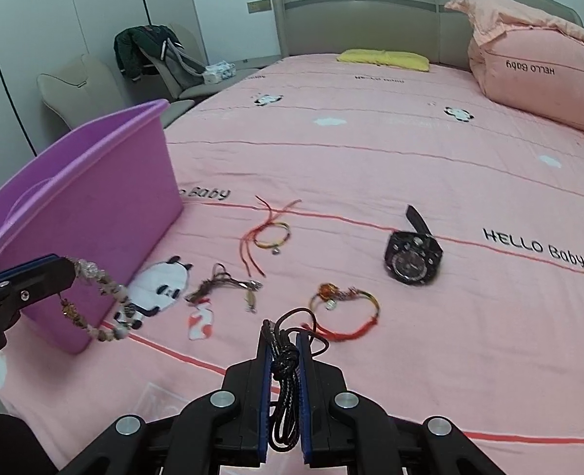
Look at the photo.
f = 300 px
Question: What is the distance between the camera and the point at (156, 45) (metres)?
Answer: Its depth is about 1.187 metres.

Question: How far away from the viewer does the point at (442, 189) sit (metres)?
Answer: The camera is 0.441 metres from the point at (442, 189).

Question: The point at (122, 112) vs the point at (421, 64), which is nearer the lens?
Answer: That would be the point at (122, 112).

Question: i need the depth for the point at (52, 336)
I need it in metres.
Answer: 0.244 metres.

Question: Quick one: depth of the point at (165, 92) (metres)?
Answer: It's 1.695 metres away.

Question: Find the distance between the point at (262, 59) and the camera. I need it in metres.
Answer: The camera is 1.755 metres from the point at (262, 59).

